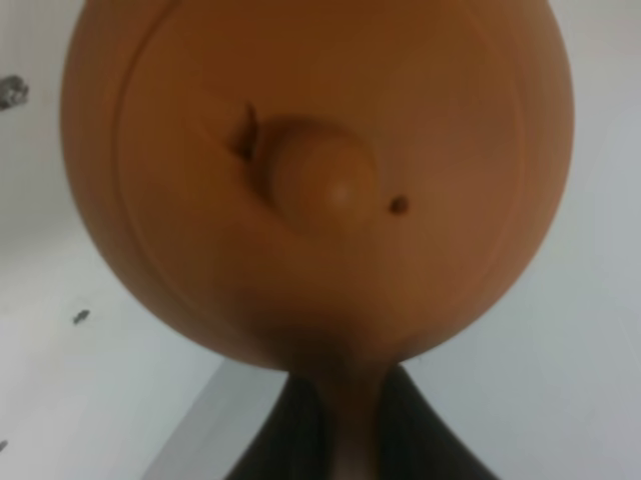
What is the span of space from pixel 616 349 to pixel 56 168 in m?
0.35

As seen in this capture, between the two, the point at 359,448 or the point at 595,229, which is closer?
the point at 359,448

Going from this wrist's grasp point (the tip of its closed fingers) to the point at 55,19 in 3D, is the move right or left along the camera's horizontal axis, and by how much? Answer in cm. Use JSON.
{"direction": "left", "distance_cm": 7.0}

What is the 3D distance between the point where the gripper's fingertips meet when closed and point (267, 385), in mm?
384

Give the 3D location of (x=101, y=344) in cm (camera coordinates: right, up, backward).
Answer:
(-10.2, -4.7, -28.4)

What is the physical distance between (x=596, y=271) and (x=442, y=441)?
35.1 centimetres

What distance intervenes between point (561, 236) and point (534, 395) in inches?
4.28

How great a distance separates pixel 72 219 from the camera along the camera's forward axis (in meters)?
0.21

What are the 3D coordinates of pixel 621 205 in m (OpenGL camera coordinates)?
(0.195, 0.025, -0.393)

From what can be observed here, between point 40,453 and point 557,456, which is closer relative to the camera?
point 40,453

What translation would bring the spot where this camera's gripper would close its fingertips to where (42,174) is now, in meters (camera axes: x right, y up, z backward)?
(-0.088, 0.052, -0.064)

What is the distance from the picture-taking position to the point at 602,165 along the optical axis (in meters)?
0.40

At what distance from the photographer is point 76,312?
0.817 feet

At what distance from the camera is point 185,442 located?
0.52 metres

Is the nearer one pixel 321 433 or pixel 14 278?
pixel 321 433

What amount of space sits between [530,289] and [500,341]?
0.04 metres

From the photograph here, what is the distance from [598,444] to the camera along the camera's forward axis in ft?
1.30

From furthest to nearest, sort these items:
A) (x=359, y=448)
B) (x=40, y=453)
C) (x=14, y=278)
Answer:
(x=40, y=453) > (x=14, y=278) > (x=359, y=448)

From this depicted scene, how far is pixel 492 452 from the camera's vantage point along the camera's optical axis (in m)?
0.42

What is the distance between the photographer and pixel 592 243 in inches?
15.68

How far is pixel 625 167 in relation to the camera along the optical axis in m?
0.39

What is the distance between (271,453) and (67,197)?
14.4 cm

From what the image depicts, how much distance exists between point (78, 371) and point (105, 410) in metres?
0.07

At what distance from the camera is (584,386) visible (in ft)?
1.31

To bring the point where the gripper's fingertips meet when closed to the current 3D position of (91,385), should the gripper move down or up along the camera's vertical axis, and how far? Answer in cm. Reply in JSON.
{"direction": "down", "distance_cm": 4.0}

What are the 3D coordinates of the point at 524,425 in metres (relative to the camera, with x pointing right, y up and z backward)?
(0.139, -0.123, -0.413)

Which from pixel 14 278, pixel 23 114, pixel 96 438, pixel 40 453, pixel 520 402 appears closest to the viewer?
pixel 23 114
